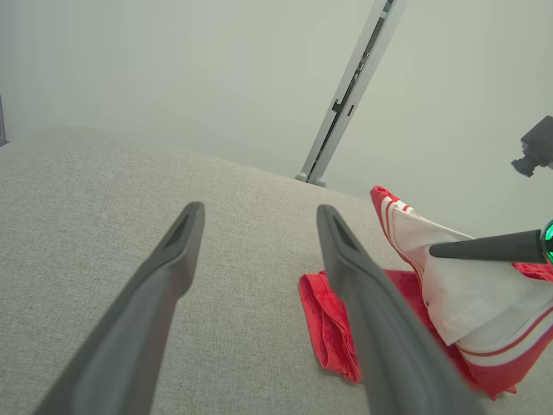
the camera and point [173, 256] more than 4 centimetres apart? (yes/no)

Yes

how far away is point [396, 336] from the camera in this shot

6.4 centimetres

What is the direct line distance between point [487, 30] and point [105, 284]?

108.0 centimetres

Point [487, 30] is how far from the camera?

78.3 centimetres

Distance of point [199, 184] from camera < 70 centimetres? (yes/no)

Yes

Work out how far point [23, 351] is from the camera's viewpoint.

18.4 centimetres

